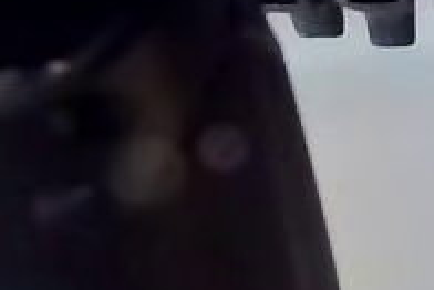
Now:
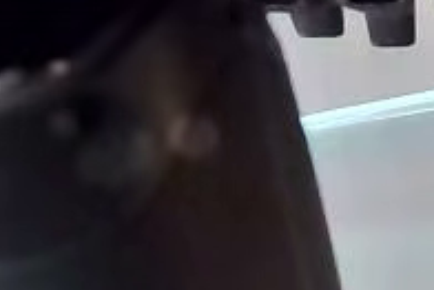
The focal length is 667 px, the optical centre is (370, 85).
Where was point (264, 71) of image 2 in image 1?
on the gripper
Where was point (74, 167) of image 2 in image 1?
on the gripper
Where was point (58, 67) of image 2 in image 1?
on the gripper
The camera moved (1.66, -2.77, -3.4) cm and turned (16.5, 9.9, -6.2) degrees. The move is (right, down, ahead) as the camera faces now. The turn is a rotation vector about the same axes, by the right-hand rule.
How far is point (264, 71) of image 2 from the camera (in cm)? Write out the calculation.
Same point in image 1: it moves with the camera, so can't triangulate
Depth ~ 8.0 cm
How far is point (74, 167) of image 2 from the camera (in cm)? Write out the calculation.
Same point in image 1: it moves with the camera, so can't triangulate
Depth ~ 6.3 cm
